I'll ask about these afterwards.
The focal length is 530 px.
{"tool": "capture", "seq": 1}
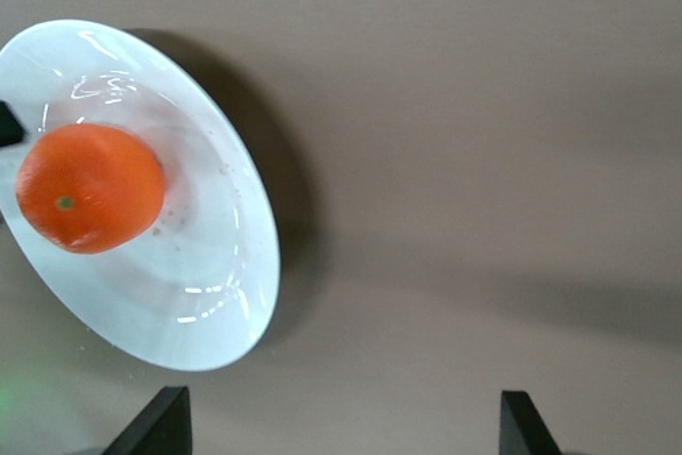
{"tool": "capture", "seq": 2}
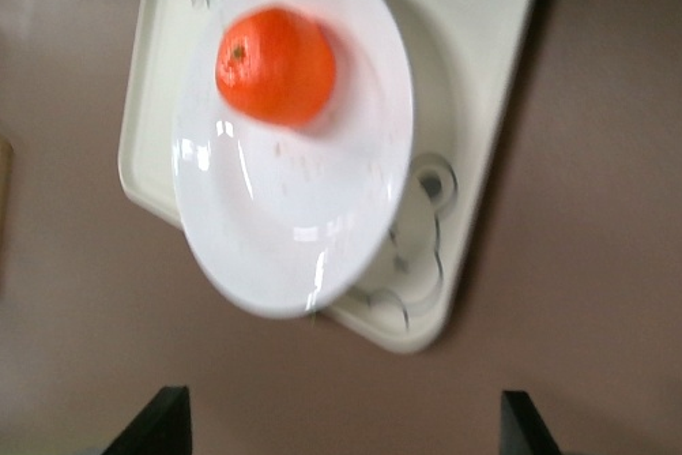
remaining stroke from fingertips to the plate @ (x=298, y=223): 190 millimeters
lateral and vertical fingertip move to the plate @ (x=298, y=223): 44 millimeters left / 29 millimeters up
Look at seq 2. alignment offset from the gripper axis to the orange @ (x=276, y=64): 48 millimeters left / 125 millimeters up
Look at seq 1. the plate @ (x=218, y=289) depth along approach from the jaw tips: 164 millimeters
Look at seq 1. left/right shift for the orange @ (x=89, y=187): 145 millimeters left
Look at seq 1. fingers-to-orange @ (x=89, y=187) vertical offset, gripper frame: 58 millimeters up
